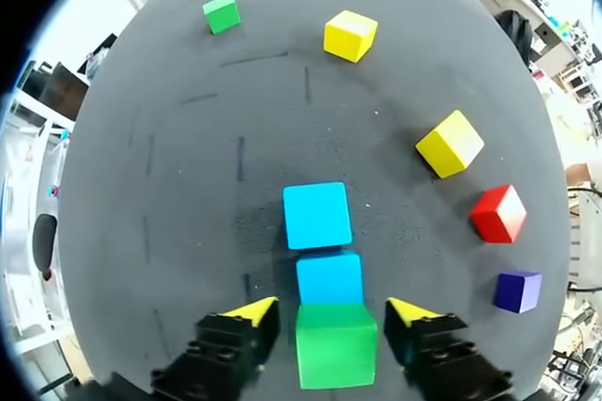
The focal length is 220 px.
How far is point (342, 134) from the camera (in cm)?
13.7
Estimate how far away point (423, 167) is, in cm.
14.0
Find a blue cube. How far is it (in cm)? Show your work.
Position in the image: (317, 221)
Edges: (285, 218), (349, 212)
Size in pixels = √((349 - 285)² + (218 - 212)²) = 64 px
Actual size ≈ 3.0 cm
Depth = focal length × actual size / size in pixels = 220 × 3.0 / 64 = 10.3 cm
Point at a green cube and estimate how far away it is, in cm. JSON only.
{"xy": [336, 333], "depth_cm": 7.1}
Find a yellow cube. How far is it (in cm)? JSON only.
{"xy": [453, 143], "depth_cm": 11.1}
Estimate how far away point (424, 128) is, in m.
0.143
